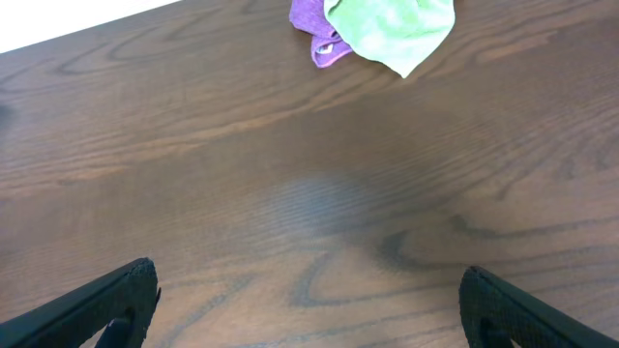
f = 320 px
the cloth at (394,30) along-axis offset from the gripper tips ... 0.39 m.
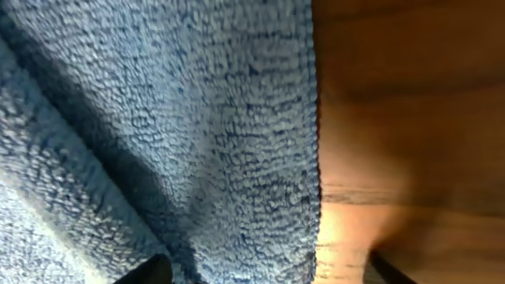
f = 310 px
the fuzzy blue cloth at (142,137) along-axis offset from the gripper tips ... 0.01 m.
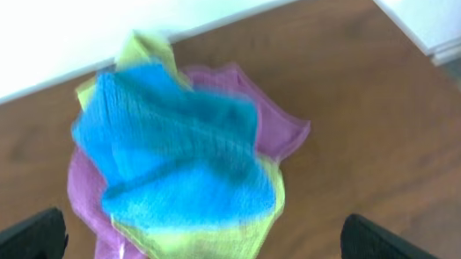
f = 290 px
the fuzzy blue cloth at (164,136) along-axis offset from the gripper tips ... 0.13 m.
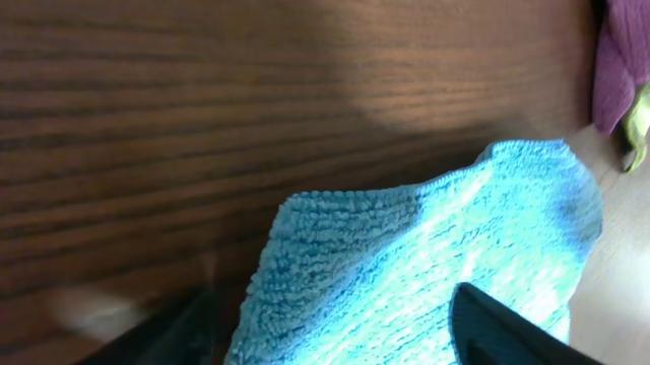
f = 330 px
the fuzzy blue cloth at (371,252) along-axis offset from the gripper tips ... 0.02 m.
